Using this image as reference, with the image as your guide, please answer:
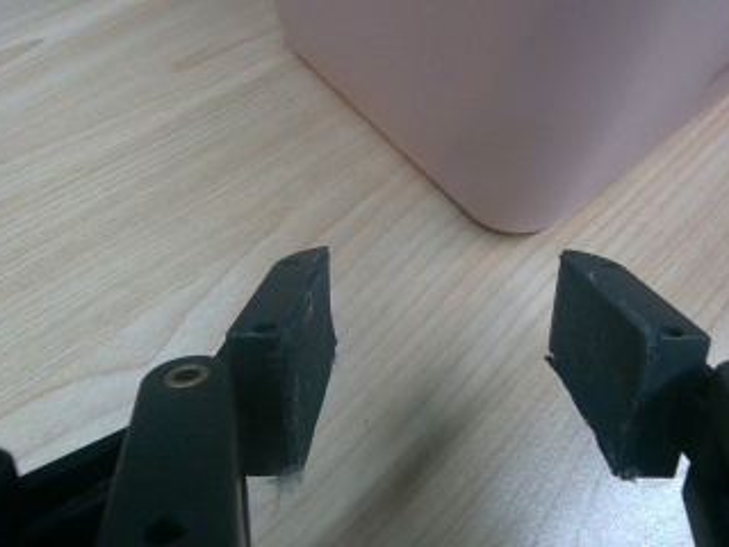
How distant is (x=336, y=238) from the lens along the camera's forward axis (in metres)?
0.17

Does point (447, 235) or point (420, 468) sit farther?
point (447, 235)

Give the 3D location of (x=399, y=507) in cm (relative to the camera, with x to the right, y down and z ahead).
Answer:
(0.9, 5.9, 12.5)

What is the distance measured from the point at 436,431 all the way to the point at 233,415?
0.266 feet

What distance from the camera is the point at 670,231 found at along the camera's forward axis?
0.16 meters

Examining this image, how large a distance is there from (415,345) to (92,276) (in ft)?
0.34

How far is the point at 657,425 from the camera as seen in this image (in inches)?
2.89

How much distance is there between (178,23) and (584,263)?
0.689 feet

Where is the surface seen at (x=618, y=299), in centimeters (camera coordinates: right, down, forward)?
(4.2, 0.4, 7.9)

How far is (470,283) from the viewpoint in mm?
155

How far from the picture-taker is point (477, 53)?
0.12 m

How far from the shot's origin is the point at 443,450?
13.1 centimetres

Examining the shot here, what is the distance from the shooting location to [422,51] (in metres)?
0.13

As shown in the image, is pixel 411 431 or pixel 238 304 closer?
pixel 411 431

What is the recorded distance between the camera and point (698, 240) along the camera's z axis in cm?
15.9

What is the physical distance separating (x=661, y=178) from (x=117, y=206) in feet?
0.63

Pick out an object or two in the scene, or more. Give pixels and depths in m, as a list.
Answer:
- pink box (520, 103): 0.115 m
